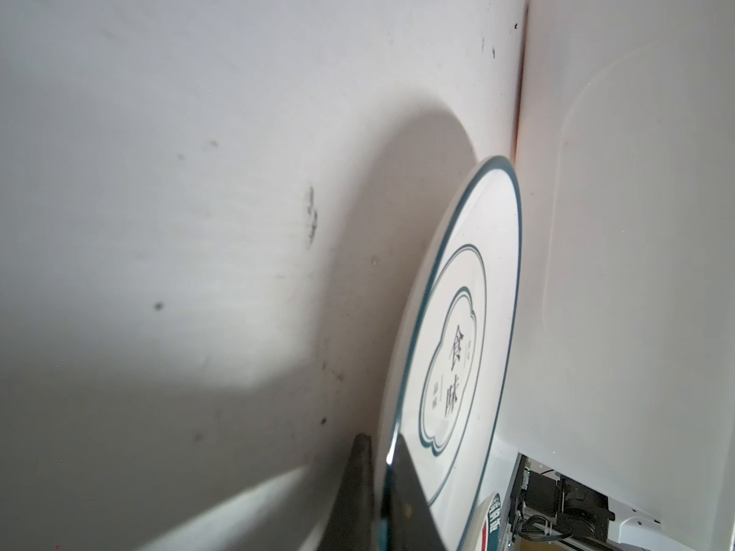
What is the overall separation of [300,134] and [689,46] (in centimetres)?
25.9

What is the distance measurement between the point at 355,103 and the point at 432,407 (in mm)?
111

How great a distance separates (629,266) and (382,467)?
21.9 cm

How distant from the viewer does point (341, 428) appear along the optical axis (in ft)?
0.306

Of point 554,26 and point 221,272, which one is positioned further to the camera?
point 554,26

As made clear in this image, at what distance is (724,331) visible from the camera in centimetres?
17.3

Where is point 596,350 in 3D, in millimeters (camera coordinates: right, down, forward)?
(165, 50, 219)

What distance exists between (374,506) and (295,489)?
21mm

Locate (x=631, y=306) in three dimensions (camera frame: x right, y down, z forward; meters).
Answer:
(0.177, 0.019, 0.204)

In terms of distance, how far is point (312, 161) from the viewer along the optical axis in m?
0.067

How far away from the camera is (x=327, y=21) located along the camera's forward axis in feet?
0.214

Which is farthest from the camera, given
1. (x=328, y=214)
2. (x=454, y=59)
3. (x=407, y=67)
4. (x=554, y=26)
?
(x=554, y=26)

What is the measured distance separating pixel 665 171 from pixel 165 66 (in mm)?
262

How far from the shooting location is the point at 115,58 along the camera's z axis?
39 mm

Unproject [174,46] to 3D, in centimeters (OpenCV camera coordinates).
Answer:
(-2.7, -3.0, 4.4)

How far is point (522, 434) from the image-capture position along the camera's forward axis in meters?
0.261

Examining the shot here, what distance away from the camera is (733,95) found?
166 mm

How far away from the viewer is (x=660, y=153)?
190 millimetres

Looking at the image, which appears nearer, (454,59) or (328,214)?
(328,214)

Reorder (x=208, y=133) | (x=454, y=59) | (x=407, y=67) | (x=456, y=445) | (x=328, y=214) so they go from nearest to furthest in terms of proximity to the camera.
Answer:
(x=208, y=133)
(x=328, y=214)
(x=407, y=67)
(x=454, y=59)
(x=456, y=445)

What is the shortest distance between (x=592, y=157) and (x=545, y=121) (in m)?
0.044

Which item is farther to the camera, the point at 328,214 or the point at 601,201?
the point at 601,201

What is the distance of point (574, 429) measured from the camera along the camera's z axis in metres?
0.233
